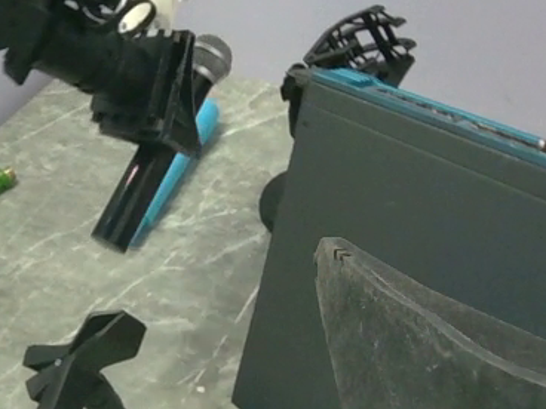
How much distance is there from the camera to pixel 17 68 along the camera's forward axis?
423 mm

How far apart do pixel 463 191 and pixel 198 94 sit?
281mm

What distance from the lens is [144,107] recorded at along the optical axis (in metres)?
0.524

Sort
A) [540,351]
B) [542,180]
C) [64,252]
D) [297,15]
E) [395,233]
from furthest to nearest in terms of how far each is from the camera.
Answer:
[297,15], [64,252], [395,233], [542,180], [540,351]

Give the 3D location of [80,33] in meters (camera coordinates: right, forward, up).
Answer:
(-0.141, 0.452, 0.126)

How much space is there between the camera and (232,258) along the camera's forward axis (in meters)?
0.709

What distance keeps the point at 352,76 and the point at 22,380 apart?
43.7cm

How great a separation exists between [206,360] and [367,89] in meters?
0.319

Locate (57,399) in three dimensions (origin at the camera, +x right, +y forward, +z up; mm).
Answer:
(-124, 360, -113)

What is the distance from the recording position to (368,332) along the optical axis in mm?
118

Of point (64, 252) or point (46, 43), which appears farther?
point (64, 252)

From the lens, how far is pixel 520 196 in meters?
0.369

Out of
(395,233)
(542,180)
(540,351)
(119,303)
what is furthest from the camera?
(119,303)

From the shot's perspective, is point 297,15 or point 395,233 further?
point 297,15

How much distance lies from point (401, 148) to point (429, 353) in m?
0.321

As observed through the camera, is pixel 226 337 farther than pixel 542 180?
Yes

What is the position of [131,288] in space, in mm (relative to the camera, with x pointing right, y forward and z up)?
(-155, 691, -91)

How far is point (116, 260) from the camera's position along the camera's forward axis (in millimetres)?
720

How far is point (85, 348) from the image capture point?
36.6 centimetres

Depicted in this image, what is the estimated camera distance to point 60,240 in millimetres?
749

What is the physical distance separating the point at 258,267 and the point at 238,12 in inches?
14.82

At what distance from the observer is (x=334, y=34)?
1.959 ft

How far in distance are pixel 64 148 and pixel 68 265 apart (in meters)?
0.221
